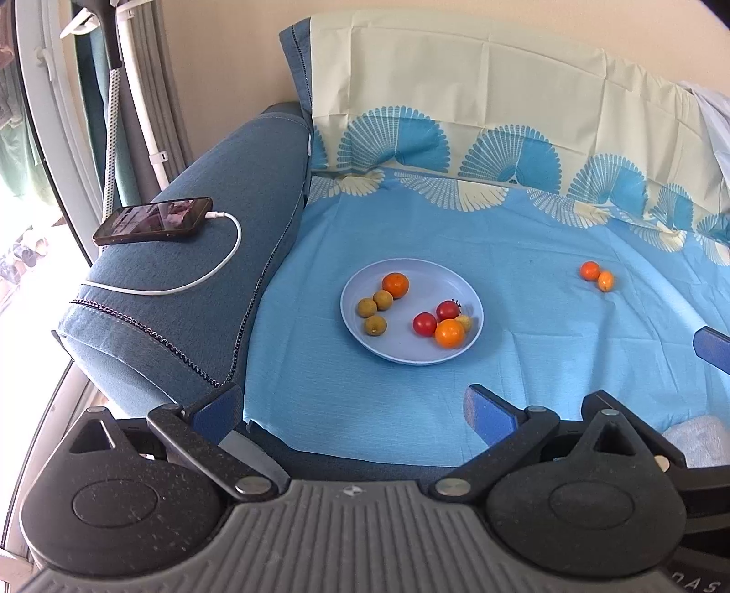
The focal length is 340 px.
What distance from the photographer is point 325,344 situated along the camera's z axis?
1.390 feet

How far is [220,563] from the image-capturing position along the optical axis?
3.7 cm

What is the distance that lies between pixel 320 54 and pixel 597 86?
0.662 m

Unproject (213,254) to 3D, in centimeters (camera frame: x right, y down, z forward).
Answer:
(-15.7, -5.6, 34.8)

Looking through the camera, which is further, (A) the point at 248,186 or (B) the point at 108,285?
(A) the point at 248,186

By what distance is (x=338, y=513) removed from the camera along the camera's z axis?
0.169 feet

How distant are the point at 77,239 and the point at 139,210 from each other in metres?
0.753

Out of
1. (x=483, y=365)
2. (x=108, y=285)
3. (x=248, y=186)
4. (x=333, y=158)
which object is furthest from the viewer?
(x=333, y=158)

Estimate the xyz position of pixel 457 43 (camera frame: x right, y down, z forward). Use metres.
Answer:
(0.219, -0.564, 0.546)

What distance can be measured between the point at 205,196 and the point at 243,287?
0.412ft

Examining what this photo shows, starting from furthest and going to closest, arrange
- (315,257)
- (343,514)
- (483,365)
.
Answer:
(315,257) > (483,365) > (343,514)

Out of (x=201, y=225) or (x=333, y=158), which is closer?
(x=201, y=225)

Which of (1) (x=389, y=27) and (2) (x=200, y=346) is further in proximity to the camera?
(1) (x=389, y=27)

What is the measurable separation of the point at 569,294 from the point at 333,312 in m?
0.391

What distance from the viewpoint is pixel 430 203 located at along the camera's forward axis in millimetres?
668

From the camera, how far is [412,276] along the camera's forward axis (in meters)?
0.511

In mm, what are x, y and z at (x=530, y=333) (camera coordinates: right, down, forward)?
(249, 40, 439)

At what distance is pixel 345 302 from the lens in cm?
45.6

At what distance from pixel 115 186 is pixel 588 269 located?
1080 millimetres

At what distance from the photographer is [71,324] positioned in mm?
242

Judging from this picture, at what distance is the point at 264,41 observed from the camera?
691mm

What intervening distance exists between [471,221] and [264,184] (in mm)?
396

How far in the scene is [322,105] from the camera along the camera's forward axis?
653 mm
